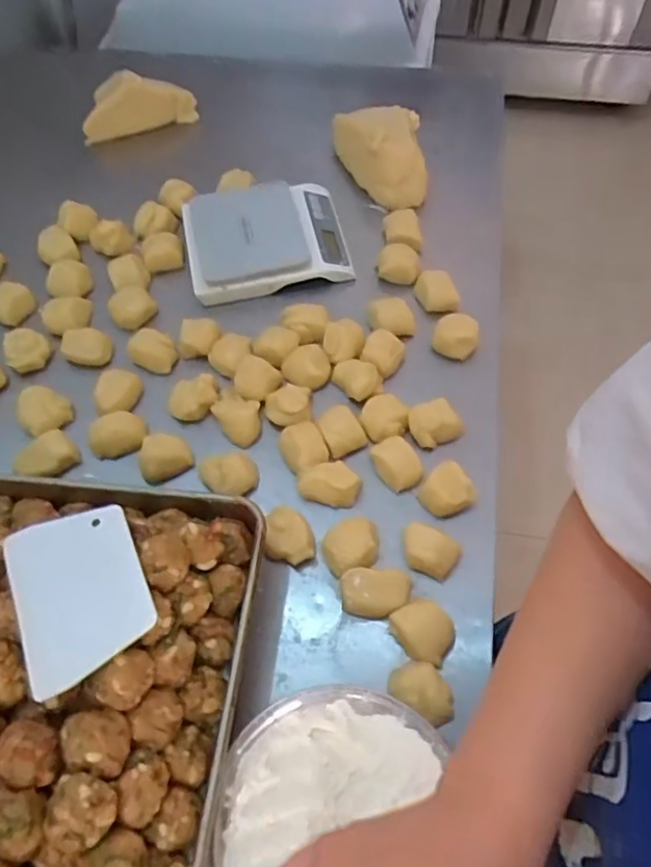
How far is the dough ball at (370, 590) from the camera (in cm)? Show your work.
Endpoints: (340, 593), (411, 593)
Physical size ≈ 6.3 cm
Apparent size = 411 − 340 = 71 px
Focal length ≈ 630 px
Distance = focal length × physical size / apparent size = 630 × 6.3 / 71 = 55.9 cm
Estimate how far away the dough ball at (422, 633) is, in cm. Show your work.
Endpoints: (398, 609), (441, 666)
Physical size ≈ 6.2 cm
Apparent size = √((441 − 398)² + (666 − 609)²) = 71 px
Distance = focal length × physical size / apparent size = 630 × 6.2 / 71 = 55.0 cm
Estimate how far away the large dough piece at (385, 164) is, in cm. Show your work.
Endpoints: (388, 106), (388, 210)
Physical size ≈ 13.4 cm
Apparent size = 210 − 106 = 104 px
Distance = focal length × physical size / apparent size = 630 × 13.4 / 104 = 81.2 cm
